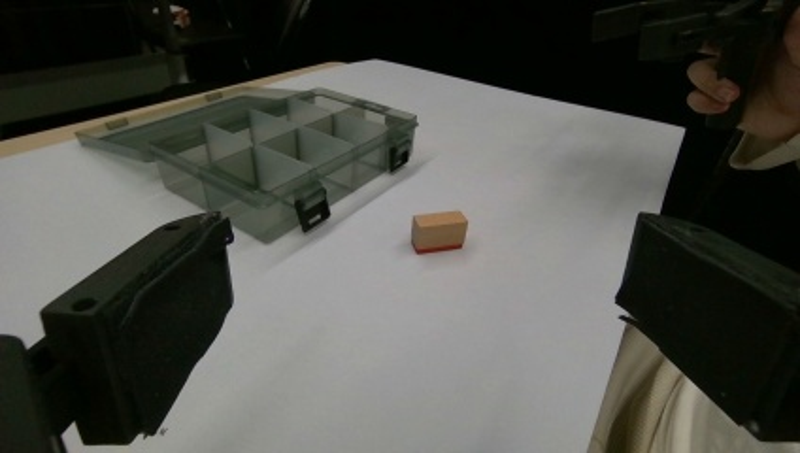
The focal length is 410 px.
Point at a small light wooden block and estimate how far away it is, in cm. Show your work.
Position in the image: (440, 227)
Edges: (412, 232), (465, 232)
Size in the image = 465 - 412 = 53 px
Actual size ≈ 3.8 cm
Distance = focal length × actual size / size in the image = 410 × 3.8 / 53 = 29.4 cm
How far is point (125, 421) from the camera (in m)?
0.065
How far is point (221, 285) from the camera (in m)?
0.093
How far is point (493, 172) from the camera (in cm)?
40.5
